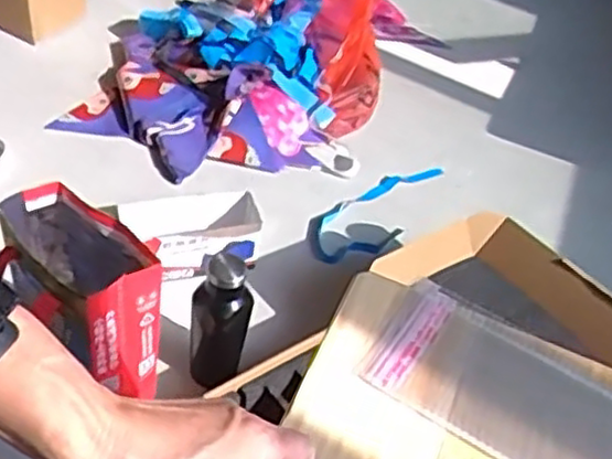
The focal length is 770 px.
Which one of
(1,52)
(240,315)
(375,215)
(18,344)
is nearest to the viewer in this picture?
(18,344)

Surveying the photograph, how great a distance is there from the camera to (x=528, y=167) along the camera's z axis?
60.25 inches

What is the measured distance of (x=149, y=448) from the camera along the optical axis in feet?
0.989

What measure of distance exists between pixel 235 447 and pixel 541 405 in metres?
0.232

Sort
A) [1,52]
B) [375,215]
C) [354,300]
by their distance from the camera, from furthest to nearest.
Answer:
[1,52] → [375,215] → [354,300]

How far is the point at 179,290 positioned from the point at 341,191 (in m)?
0.368

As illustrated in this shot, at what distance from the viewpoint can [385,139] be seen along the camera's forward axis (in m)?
1.489

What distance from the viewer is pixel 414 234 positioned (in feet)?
4.325

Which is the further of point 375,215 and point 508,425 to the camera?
point 375,215

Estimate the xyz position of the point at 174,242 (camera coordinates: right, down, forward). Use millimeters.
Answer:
(-194, 19, 1123)

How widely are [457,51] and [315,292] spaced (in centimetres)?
81.4

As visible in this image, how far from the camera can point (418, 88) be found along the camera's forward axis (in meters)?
1.682

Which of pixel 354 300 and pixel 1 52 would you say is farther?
pixel 1 52

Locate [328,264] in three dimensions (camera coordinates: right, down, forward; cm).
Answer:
(3.4, 5.7, 126.1)

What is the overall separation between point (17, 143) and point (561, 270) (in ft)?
3.107

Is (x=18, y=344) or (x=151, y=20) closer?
(x=18, y=344)

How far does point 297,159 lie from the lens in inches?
56.14

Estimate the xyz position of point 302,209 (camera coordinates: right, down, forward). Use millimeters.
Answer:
(-8, -34, 1317)

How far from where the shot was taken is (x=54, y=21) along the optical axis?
1539 mm

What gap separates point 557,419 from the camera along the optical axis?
1.554ft

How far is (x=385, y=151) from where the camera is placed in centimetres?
146.8

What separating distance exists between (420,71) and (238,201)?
71.9 centimetres

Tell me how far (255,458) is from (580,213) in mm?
1274
